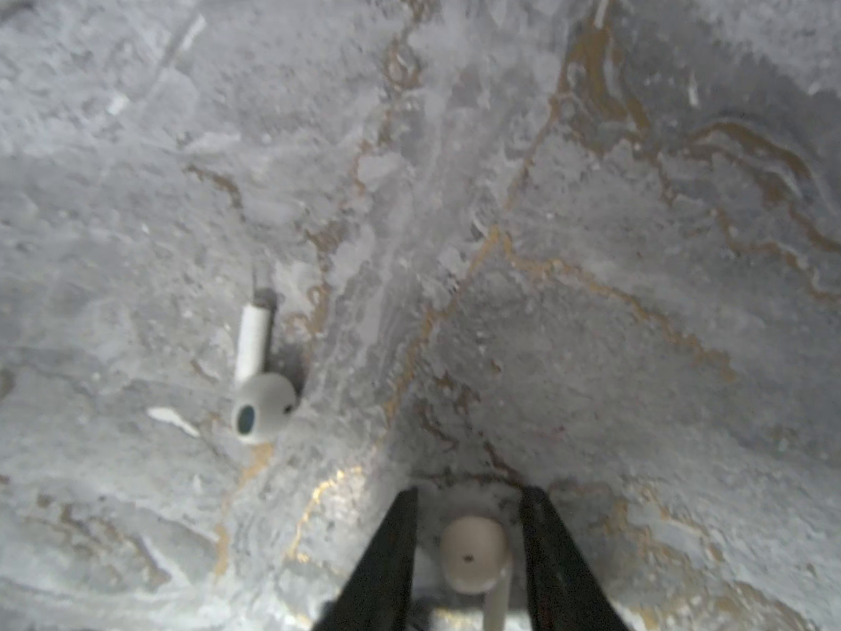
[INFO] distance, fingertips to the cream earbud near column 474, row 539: 0.6 centimetres
